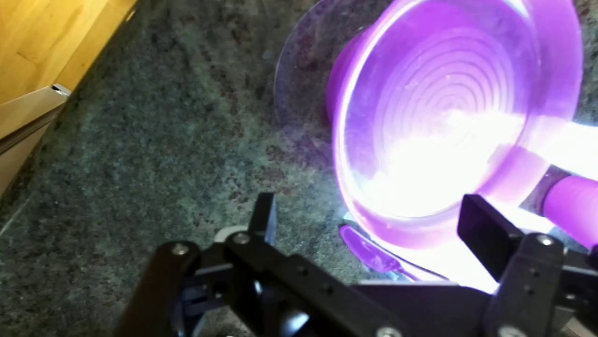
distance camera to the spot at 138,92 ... 21.4 cm
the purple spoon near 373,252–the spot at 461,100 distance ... 15.9 cm
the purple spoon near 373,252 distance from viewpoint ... 32.1 cm
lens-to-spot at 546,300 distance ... 8.1 cm
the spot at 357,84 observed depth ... 20.5 cm
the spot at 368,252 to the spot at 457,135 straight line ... 13.6 cm
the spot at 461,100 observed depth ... 23.0 cm
